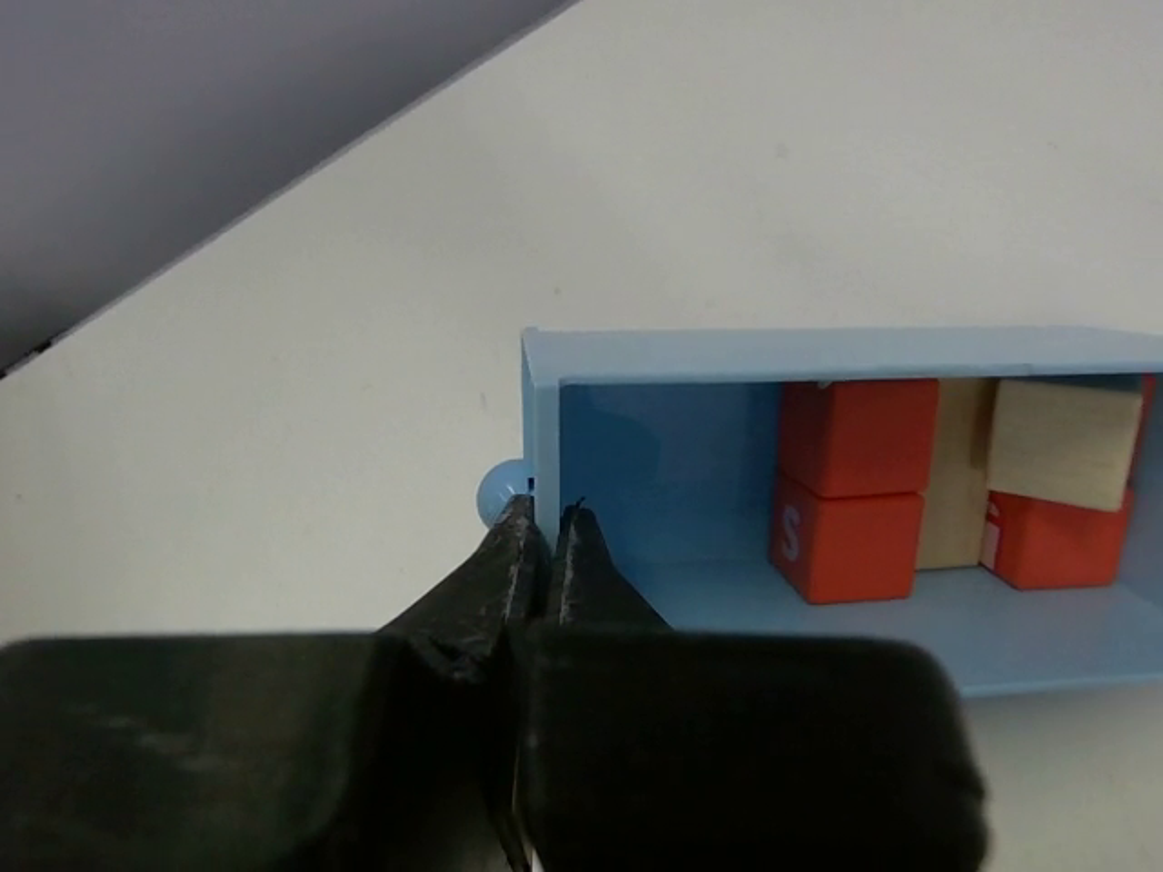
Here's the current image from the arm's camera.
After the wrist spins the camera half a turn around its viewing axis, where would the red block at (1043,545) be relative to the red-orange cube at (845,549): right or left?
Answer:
Left.
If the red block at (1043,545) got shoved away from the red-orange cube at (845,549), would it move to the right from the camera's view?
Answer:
Yes.
